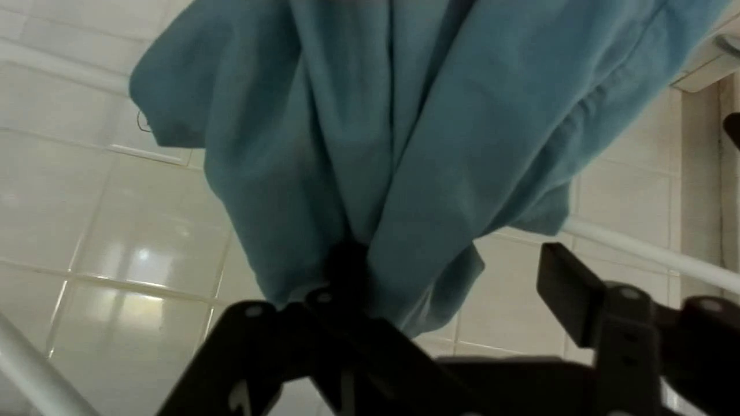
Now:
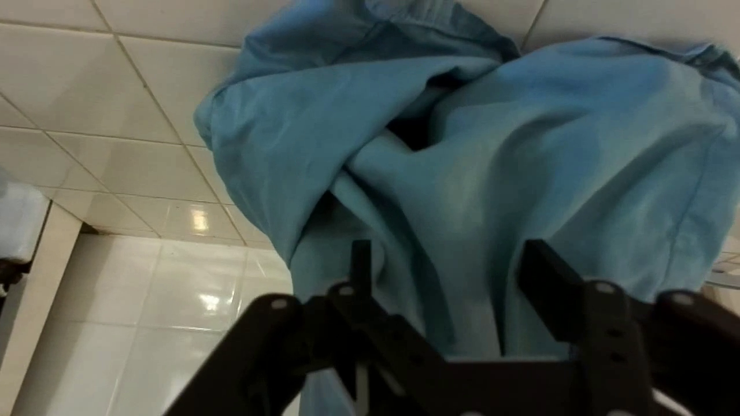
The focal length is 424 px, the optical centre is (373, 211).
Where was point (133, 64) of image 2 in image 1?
out of view
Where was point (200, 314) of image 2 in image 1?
[120, 16]
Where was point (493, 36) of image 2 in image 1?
out of view
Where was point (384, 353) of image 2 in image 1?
on the gripper
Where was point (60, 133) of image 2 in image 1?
out of view
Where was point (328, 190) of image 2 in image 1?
moved
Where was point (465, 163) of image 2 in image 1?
out of view
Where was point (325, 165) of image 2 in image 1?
out of view
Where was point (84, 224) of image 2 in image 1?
out of view
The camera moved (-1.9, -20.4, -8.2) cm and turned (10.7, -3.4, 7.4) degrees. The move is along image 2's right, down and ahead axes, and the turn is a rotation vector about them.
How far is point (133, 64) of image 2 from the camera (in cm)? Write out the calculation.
Same point in image 1: out of view, so can't triangulate
Estimated depth: about 26.2 cm
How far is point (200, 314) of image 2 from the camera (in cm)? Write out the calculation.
Same point in image 1: (120, 16)
Lens distortion: small
Corrected for the turn = (120, 16) rotated by (-10.7, 3.4, -7.4) degrees = (150, 139)
Disparity in y = 139 - 314 = -175 px
Pixels from centre = 139 - 211 = -72 px
Depth = (focal length * move down - pixels from centre * move ahead) / disparity = (424 * (-20.4) - (-72) * (-8.2)) / (-175) = (-8649.6 - 590.4) / (-175) = -9240 / (-175) = 52.8 cm
